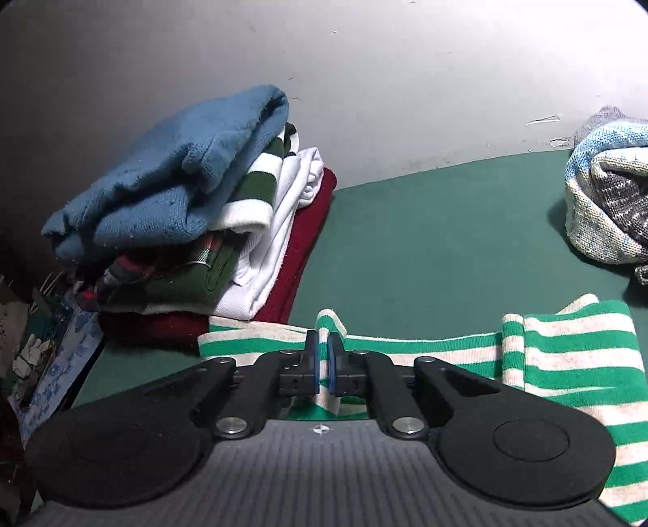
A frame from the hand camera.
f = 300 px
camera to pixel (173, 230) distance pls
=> The camera depth at pixel (173, 230) is 151 millimeters.
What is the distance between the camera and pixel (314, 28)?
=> From the viewpoint of this photo, pixel (314, 28) is 234 millimeters away.
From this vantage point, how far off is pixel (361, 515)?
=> Seen from the camera, pixel (361, 515) lies at a depth of 34 millimeters.
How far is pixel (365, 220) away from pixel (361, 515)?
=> The Euclidean distance from pixel (365, 220) to pixel (361, 515) measures 263 millimeters.
